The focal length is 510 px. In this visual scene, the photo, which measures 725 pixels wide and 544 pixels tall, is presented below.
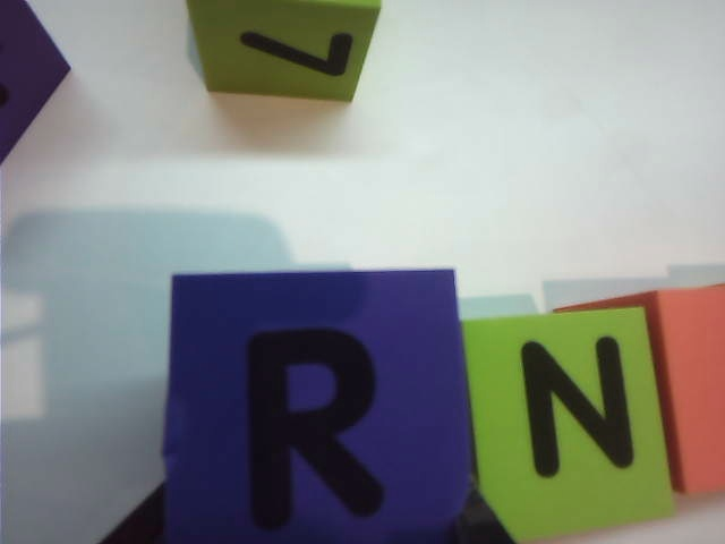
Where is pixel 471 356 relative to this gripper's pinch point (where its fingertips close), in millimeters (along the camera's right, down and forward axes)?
(33, -18, 28)

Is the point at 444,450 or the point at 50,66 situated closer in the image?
the point at 444,450

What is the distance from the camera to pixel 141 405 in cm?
15.3

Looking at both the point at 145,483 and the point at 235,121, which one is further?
the point at 235,121

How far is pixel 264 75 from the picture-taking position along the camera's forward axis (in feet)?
0.538

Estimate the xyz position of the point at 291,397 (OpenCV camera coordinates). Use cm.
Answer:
(-1.4, 2.1, 8.7)

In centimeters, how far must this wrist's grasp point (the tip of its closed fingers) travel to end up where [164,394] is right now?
8.0

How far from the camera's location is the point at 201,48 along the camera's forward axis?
0.150 m

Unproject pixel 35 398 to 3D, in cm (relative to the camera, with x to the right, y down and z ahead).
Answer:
(-9.6, 3.6, 14.8)

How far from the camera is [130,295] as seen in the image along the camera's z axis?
158 millimetres

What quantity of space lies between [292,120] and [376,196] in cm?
3.9

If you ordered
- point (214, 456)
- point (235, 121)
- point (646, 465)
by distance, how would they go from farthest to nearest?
point (235, 121), point (646, 465), point (214, 456)

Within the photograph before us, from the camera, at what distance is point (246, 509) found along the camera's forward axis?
83 millimetres

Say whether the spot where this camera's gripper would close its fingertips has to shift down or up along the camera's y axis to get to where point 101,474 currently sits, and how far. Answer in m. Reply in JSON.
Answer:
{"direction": "down", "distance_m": 0.020}

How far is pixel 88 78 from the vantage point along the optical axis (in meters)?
0.166

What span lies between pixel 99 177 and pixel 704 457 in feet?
0.616

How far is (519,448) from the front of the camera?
12.1 cm

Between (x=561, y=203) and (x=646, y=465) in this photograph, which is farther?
(x=561, y=203)

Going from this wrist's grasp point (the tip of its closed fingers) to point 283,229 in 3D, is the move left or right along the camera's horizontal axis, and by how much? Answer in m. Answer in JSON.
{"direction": "left", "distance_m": 0.020}

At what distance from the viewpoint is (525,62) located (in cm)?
19.9

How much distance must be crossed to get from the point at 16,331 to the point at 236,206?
0.239 ft

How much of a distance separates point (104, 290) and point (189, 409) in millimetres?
91

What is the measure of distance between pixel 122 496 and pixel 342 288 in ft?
0.351

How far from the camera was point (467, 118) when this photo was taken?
190 mm

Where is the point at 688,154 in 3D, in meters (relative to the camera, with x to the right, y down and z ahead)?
(0.126, -0.047, 0.207)

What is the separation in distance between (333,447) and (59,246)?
11.8cm

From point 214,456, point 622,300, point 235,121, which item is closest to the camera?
point 214,456
